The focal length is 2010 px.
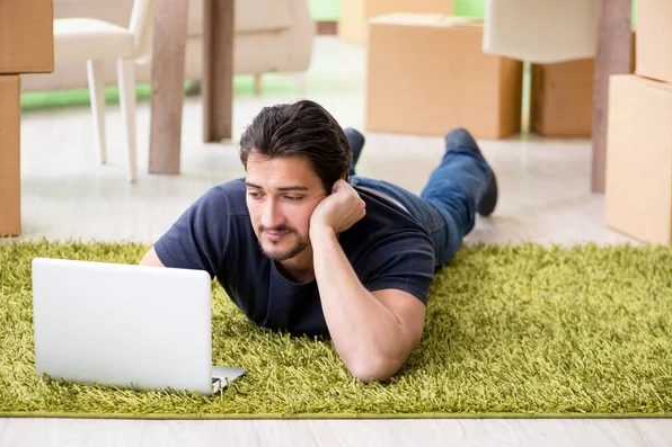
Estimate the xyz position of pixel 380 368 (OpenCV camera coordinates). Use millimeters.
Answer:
(65, 213, 2947)

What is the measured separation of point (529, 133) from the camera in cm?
732

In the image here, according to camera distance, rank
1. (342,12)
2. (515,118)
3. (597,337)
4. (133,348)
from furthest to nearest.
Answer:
(342,12) → (515,118) → (597,337) → (133,348)

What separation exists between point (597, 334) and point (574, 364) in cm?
28

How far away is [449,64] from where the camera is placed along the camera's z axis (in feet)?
23.3

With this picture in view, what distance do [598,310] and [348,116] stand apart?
13.2 feet

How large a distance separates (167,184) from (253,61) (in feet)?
8.71

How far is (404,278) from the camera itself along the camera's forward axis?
312 centimetres

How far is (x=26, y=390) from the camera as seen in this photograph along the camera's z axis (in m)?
2.92

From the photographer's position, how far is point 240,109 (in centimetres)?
778

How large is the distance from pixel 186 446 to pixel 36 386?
359mm

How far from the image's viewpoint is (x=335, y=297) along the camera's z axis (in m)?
2.96

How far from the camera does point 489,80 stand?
7010mm

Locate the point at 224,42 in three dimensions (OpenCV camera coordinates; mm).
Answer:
(-361, -590, 6543)

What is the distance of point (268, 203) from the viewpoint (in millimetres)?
2922

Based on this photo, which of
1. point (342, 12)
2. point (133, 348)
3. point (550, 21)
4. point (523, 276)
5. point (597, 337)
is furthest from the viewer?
point (342, 12)

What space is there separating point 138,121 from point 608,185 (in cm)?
287

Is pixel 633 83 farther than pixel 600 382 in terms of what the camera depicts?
Yes

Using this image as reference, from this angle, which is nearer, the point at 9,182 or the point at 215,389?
the point at 215,389

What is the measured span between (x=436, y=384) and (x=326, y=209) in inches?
12.1

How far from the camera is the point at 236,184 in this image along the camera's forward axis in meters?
3.25

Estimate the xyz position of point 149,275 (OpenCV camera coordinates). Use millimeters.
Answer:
(-258, 72, 2784)

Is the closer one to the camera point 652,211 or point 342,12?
point 652,211
